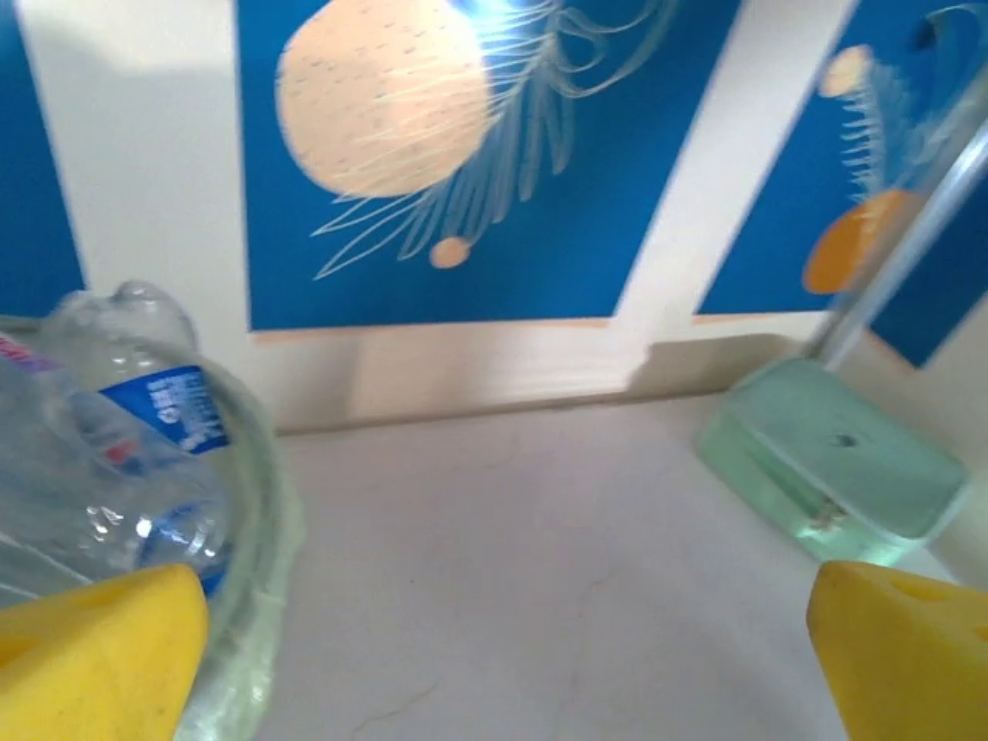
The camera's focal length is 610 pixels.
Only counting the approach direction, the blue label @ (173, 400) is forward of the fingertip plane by 17 cm.
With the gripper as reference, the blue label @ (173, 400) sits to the left.
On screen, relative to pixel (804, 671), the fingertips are higher.
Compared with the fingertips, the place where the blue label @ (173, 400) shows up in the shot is higher.
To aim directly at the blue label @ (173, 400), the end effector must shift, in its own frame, down.
